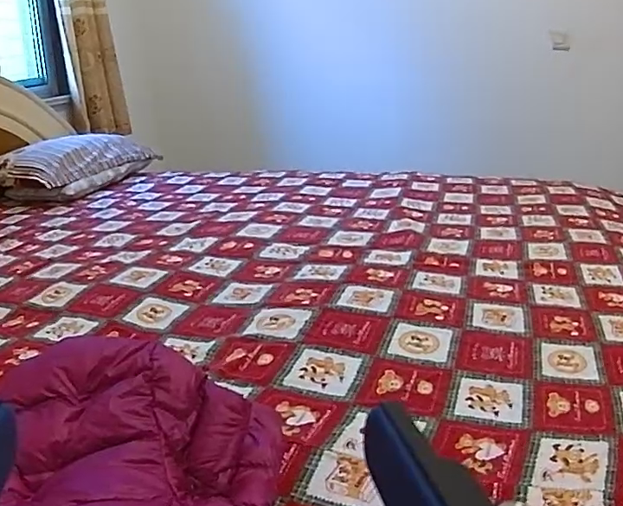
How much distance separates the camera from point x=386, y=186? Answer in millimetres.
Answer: 1353 millimetres.
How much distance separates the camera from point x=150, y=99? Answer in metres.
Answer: About 2.45 metres.
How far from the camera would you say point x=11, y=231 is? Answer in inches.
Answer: I'd say 45 inches.
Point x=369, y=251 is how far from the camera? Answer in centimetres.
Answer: It's roughly 89 centimetres from the lens.
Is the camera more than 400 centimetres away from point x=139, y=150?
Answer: no
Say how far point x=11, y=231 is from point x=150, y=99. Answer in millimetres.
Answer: roughly 1493 millimetres
